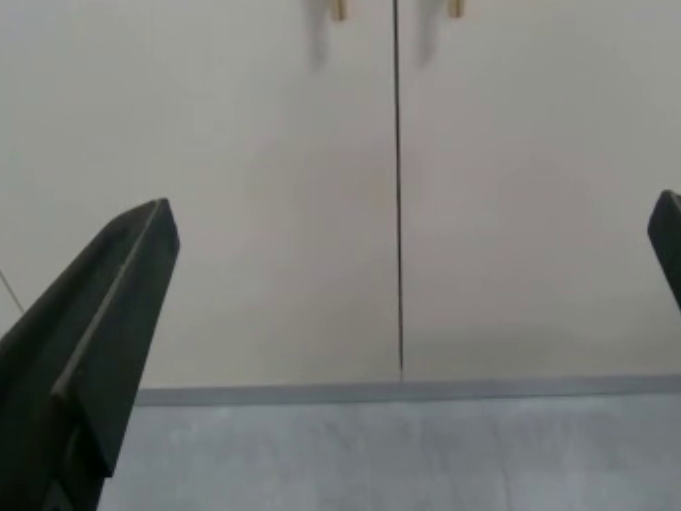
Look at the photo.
Operator: What is the depth value of the cabinet doors at pixel (383, 121)?
1) 10.8 centimeters 2) 101.2 centimeters 3) 47.9 centimeters 4) 22.7 centimeters
Robot: 3) 47.9 centimeters
Operator: In this picture, how far from the camera is point (245, 285)?
1) 59.6 centimeters 2) 90.1 centimeters
Robot: 1) 59.6 centimeters
Operator: What's the z-distance of point (364, 129) from the camera?
1) 25.1 centimeters 2) 48.5 centimeters 3) 93.8 centimeters
Robot: 2) 48.5 centimeters
Operator: When you look at this photo, can you tell me which of the two, point (374, 403) or point (127, 170), is positioned farther away from the camera that took it?
1) point (127, 170) 2) point (374, 403)
Robot: 2) point (374, 403)
